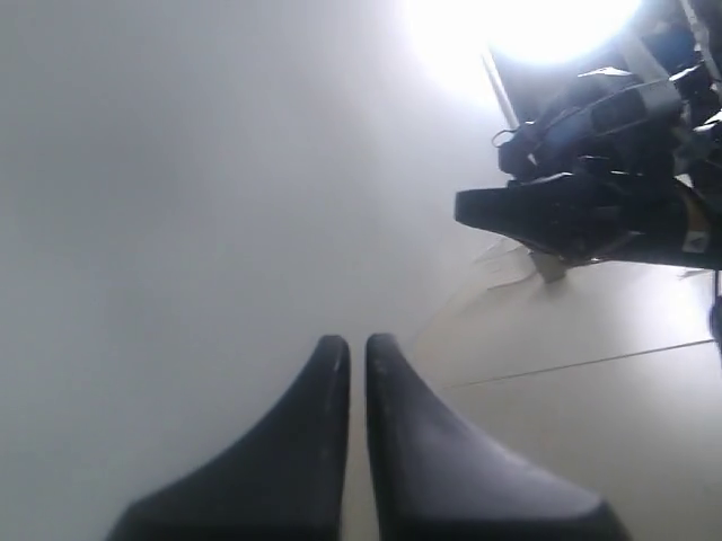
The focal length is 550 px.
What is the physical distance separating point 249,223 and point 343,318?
29.2 cm

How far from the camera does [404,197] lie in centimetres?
145.4

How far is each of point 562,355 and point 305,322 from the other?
467mm

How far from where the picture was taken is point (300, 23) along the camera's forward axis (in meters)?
1.286

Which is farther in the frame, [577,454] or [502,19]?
[502,19]

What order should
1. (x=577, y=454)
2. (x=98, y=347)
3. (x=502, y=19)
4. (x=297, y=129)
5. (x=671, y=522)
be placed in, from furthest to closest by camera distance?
(x=502, y=19)
(x=297, y=129)
(x=98, y=347)
(x=577, y=454)
(x=671, y=522)

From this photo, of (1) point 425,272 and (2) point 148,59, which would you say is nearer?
(2) point 148,59

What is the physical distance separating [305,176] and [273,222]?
15.3 cm

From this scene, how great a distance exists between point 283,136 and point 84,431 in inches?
26.03

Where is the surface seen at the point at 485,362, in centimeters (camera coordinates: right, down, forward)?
(24.0, 22.1, 105.2)

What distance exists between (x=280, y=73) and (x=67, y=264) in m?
0.626

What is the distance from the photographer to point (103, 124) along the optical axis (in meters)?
0.845

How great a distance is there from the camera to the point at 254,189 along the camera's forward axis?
3.446 ft

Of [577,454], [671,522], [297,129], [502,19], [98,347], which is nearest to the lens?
[671,522]

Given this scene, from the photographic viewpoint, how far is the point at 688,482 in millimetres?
535

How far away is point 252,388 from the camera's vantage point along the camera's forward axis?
37.04 inches

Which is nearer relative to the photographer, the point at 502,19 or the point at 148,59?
the point at 148,59

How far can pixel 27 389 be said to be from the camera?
2.240ft

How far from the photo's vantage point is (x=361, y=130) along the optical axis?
4.518 ft

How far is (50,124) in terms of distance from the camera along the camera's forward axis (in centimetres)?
78.3

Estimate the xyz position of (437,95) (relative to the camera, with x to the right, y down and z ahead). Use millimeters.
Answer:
(244, -470, 1739)

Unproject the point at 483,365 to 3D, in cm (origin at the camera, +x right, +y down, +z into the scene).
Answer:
(23.4, 22.6, 104.5)

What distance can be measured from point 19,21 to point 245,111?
39.4 cm
